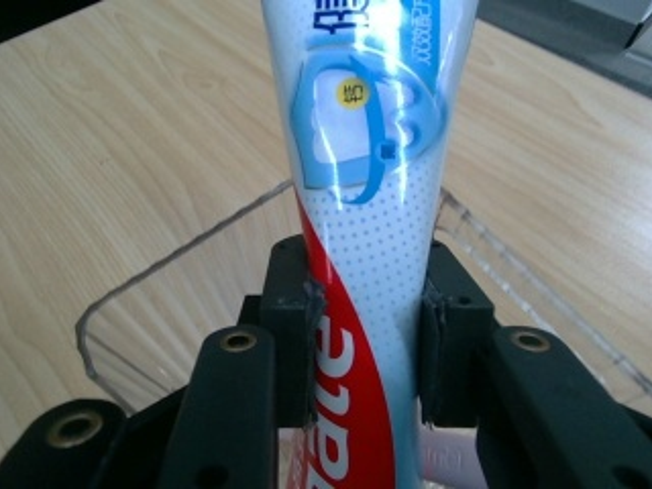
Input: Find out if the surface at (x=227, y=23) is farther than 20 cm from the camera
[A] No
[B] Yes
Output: [B]
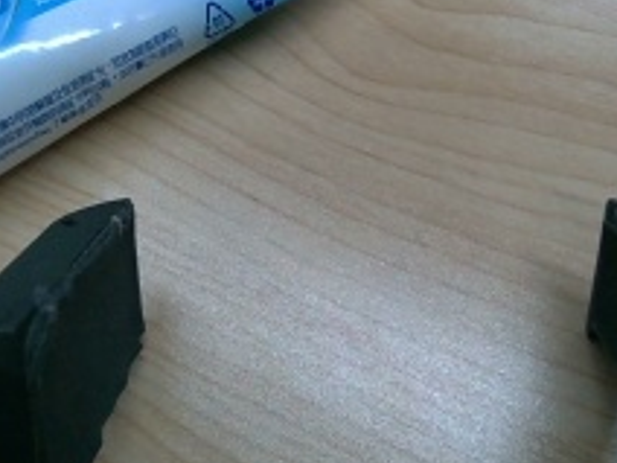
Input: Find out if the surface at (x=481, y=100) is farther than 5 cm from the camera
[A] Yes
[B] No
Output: [A]
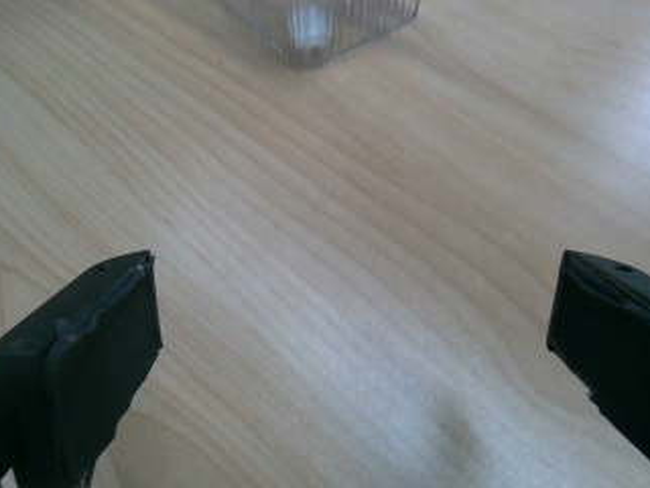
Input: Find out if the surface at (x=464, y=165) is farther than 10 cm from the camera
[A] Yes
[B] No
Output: [A]
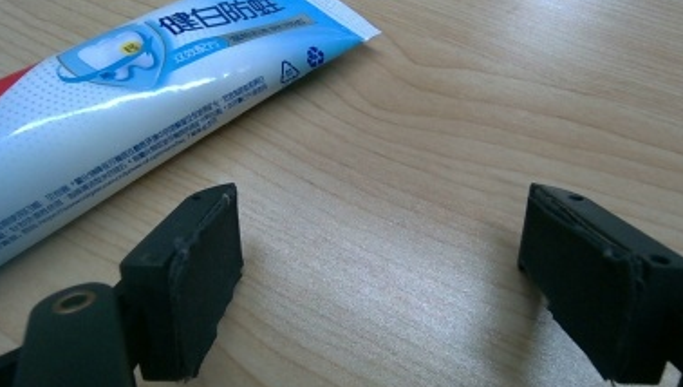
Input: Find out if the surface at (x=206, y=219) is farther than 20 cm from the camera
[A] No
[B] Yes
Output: [A]
